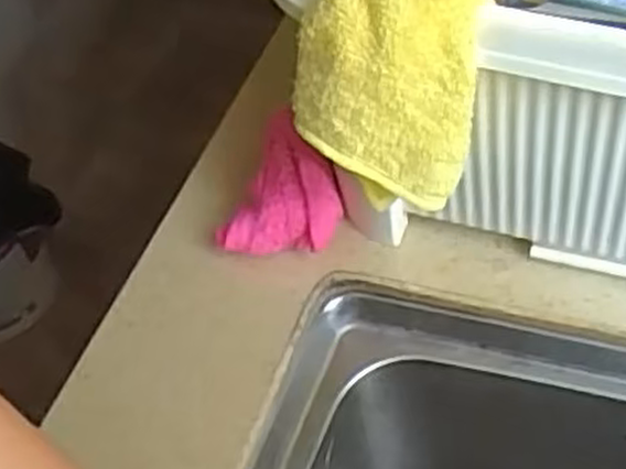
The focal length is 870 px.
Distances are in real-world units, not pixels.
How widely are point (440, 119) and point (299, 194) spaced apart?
0.14 metres

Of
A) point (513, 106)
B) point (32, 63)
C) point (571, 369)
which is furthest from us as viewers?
point (32, 63)

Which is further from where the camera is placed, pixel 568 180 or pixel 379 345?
pixel 379 345

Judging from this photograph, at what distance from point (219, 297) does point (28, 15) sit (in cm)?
143.5

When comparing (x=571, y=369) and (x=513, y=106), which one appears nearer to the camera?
(x=513, y=106)

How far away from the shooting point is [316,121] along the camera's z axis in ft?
1.32

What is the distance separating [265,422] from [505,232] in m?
0.17

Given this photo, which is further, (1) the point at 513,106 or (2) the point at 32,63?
(2) the point at 32,63

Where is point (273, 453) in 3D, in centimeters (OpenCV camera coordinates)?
(-2.1, 12.2, 49.1)

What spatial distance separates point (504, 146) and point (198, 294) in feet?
0.68

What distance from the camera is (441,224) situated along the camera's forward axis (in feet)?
1.73

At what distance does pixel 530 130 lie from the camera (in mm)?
404

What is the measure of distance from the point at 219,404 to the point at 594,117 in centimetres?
26.0

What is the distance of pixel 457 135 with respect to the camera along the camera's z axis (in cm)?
38.7

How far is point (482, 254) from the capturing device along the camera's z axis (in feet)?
1.68

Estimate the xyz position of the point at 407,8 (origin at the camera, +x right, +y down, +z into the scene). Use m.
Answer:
(0.039, -0.093, 0.359)

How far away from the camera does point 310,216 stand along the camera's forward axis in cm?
50.4

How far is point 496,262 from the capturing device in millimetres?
506

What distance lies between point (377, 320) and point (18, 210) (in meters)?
1.14

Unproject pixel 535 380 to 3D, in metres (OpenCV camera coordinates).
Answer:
(0.131, 0.086, 0.497)

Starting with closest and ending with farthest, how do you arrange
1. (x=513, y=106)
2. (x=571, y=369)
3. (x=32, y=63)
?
(x=513, y=106) → (x=571, y=369) → (x=32, y=63)

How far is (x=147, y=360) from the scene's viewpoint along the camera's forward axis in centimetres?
51.4

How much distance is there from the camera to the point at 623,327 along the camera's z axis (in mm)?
469
